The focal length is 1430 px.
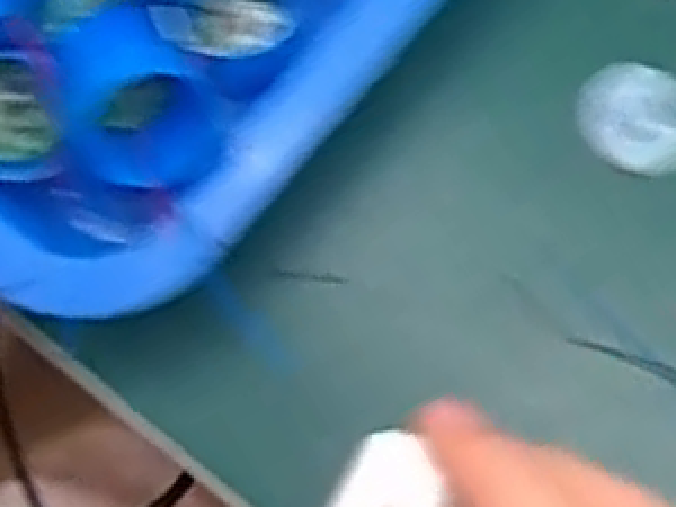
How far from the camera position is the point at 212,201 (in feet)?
1.074

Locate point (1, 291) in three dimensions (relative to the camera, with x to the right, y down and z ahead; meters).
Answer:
(-0.074, 0.009, 0.324)

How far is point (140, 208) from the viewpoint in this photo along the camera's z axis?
12.98 inches

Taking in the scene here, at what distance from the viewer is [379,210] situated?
0.379 m

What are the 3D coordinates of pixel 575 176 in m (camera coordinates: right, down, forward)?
(0.065, -0.021, 0.386)

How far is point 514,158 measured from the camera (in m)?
0.385

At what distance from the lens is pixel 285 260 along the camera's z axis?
1.216 feet

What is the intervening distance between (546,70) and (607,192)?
0.037 meters

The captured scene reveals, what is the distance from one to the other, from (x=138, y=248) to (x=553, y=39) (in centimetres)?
12.9

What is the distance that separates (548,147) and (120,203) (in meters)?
0.121

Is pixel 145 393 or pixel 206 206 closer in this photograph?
pixel 206 206

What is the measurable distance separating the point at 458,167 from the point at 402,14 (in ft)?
0.206

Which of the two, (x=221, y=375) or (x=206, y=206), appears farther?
(x=221, y=375)

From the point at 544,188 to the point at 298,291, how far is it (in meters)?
0.073

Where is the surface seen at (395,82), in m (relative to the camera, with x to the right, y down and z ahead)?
(0.015, -0.045, 0.380)

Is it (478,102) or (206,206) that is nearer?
(206,206)

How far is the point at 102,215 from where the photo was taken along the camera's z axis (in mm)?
332

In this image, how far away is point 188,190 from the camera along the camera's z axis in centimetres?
32.7

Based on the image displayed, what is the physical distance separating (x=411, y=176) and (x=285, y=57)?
61 mm

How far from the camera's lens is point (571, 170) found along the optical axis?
38.5 cm

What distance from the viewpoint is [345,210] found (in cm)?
37.7
